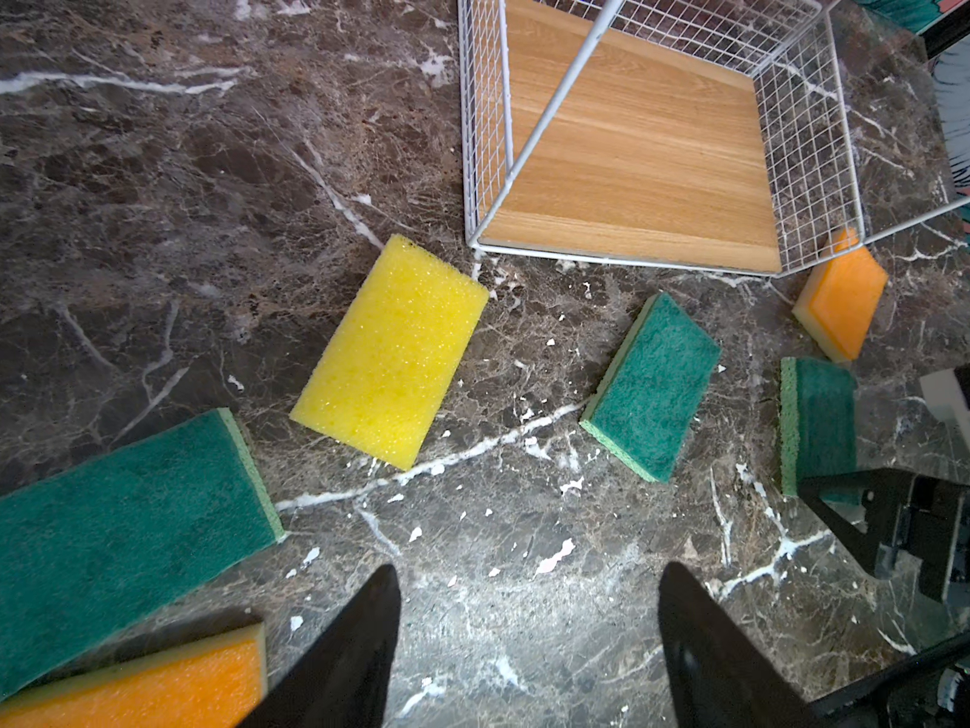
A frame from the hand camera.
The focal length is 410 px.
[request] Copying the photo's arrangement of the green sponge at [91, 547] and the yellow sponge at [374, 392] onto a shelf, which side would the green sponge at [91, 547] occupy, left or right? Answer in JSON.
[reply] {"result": "left"}
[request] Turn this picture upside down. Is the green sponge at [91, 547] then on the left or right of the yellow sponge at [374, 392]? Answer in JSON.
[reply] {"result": "right"}
